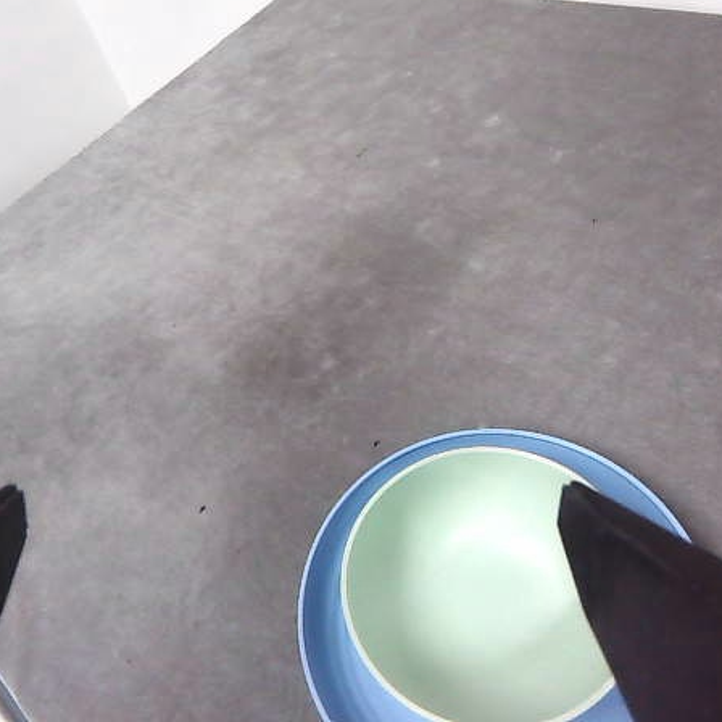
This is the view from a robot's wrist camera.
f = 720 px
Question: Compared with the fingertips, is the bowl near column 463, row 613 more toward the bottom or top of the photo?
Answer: Bottom.

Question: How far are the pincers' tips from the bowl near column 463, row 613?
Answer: ~301 mm.

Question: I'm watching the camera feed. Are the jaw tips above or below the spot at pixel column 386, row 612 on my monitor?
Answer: Above.

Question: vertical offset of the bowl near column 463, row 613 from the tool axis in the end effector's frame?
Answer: 205 mm down.

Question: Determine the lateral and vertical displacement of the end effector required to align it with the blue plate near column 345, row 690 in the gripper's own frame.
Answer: 27 mm right / 230 mm down.

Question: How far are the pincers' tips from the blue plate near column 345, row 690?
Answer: ~290 mm.

